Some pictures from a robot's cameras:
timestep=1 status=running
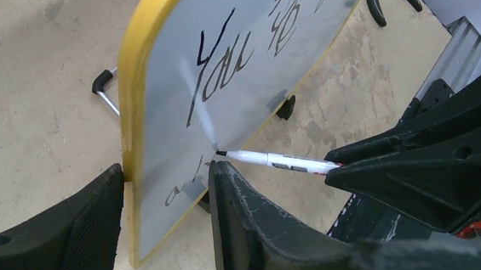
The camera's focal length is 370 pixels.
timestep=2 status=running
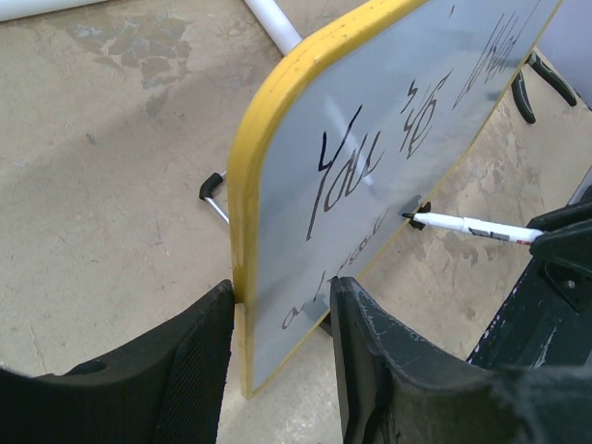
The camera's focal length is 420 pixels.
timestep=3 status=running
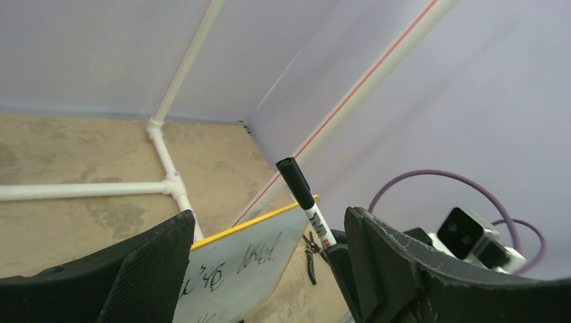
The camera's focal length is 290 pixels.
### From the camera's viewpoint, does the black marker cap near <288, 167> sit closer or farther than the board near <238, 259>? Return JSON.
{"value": "closer"}

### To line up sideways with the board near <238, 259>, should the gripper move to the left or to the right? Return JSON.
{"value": "left"}

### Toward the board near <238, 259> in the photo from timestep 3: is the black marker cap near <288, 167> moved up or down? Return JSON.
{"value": "down"}

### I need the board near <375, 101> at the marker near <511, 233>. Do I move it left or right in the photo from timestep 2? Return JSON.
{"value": "right"}

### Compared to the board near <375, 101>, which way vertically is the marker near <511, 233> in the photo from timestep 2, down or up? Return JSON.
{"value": "down"}

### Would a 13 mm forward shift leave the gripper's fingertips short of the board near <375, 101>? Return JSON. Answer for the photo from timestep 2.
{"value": true}

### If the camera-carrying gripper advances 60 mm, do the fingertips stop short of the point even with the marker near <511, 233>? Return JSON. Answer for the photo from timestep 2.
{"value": true}

